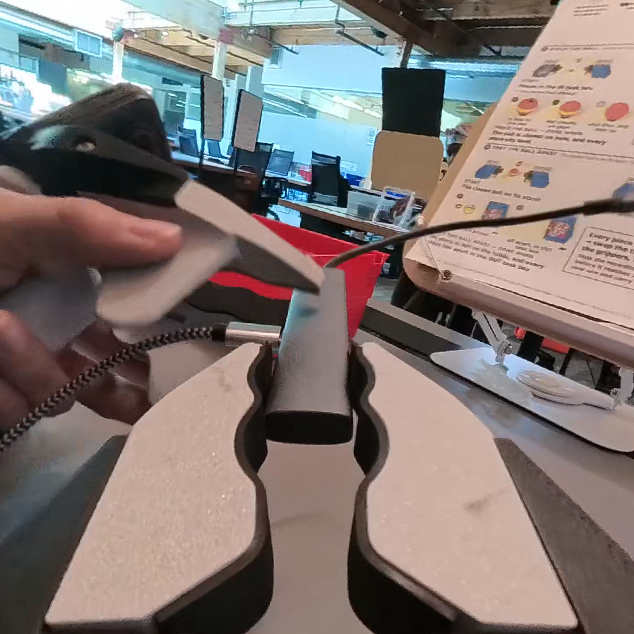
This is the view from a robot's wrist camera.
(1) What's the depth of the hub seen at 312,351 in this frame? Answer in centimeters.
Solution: 14
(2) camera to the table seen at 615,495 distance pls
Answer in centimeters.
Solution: 35
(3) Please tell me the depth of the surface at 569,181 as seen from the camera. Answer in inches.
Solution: 19
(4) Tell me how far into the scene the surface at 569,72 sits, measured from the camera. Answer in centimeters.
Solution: 54
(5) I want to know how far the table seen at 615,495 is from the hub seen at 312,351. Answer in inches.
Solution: 13
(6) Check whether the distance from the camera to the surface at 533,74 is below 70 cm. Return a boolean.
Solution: True
